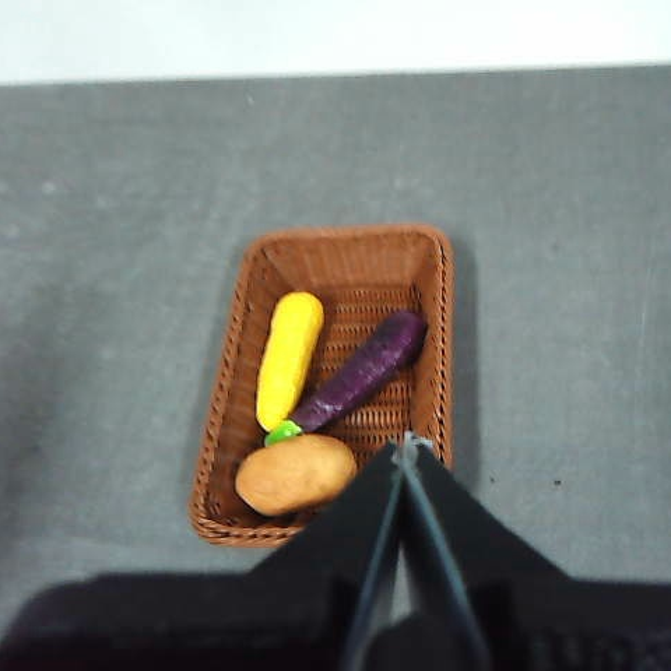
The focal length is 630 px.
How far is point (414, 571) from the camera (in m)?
0.111
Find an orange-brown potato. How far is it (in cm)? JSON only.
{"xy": [297, 475], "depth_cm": 46.2}
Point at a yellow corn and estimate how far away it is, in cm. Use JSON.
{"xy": [291, 358], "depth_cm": 53.0}
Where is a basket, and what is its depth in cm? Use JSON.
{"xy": [428, 301], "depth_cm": 56.9}
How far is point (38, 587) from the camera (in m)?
0.506
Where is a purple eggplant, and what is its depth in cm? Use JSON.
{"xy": [359, 375], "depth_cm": 52.3}
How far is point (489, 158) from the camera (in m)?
0.700
